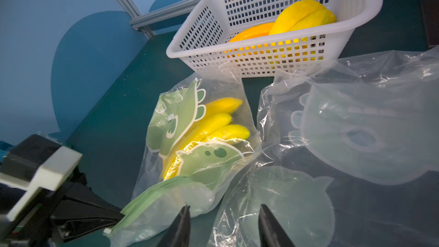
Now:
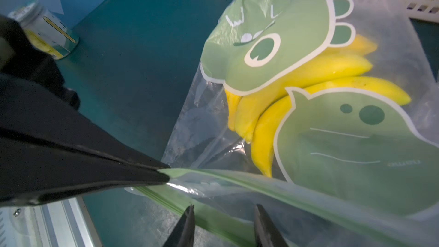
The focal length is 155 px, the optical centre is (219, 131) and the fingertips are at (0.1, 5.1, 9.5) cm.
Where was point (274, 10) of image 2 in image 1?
[182, 97]
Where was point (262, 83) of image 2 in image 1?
[169, 149]
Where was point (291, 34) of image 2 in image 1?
[181, 116]
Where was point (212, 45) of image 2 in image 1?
[152, 127]
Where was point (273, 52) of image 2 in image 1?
[175, 128]
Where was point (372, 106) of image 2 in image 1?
[219, 148]
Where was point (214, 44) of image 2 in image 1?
[153, 126]
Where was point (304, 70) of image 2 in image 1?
[187, 136]
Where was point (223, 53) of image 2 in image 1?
[160, 130]
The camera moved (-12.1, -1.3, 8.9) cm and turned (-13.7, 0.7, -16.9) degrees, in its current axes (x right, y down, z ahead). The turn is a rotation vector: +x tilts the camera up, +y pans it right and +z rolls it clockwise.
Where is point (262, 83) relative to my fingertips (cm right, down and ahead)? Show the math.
Same point in image 1: (169, 149)
Lens distortion: small
With the camera's turn undone = (169, 149) rotated by (13.7, -0.7, 16.9) degrees = (169, 96)
Parallax in x = 169 - 262 = -93 px
Pixels from centre = 169 - 219 = -50 px
Depth = (focal length × move right - pixels from centre × move ahead) / parallax = (155 × (-12.1) - (-50) × 8.9) / (-93) = (-1875.5 - (-445)) / (-93) = -1430.5 / (-93) = 15.4 cm
Right of the camera ≈ 4.2 cm
Down from the camera ≈ -4.5 cm
From the fingertips = (right, down, depth) - fingertips = (4.2, -4.5, 15.4) - (0.1, 5.1, 9.5) = (4.1, -9.6, 5.9) cm
Would closing now pinch that exact spot? no
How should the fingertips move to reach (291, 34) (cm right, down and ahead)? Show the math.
Same point in image 1: (181, 116)
Lens distortion: small
With the camera's turn undone = (181, 116) rotated by (13.7, -0.7, 16.9) degrees = (189, 66)
Parallax in x = 189 - 291 = -102 px
Pixels from centre = 189 - 219 = -30 px
Depth = (focal length × move right - pixels from centre × move ahead) / parallax = (155 × (-12.1) - (-30) × 8.9) / (-102) = (-1875.5 - (-267)) / (-102) = -1608.5 / (-102) = 15.8 cm
Right of the camera ≈ 7.2 cm
Down from the camera ≈ -9.2 cm
From the fingertips = (right, down, depth) - fingertips = (7.2, -9.2, 15.8) - (0.1, 5.1, 9.5) = (7.1, -14.3, 6.3) cm
Would closing now pinch that exact spot? no
